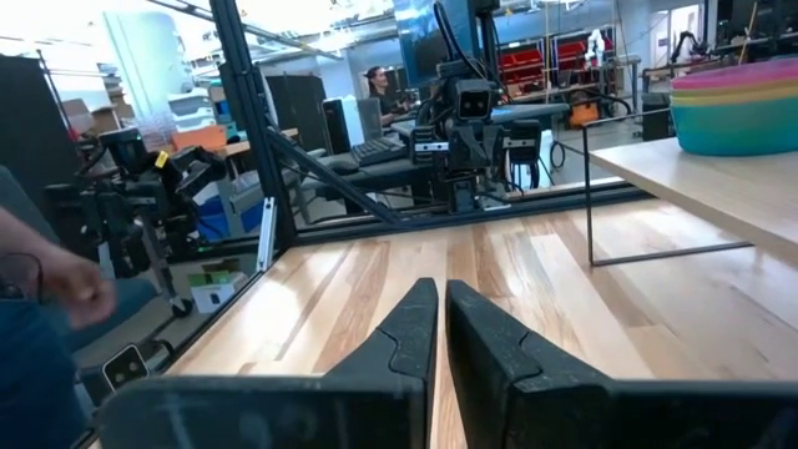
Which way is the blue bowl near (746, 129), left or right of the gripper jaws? right
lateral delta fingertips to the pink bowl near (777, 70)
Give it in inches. right by 11.6 inches
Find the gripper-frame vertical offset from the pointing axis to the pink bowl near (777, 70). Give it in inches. up by 2.4 inches
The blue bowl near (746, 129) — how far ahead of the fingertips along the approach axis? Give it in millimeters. 251 millimeters
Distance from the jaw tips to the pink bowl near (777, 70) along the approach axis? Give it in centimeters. 25.9 centimeters
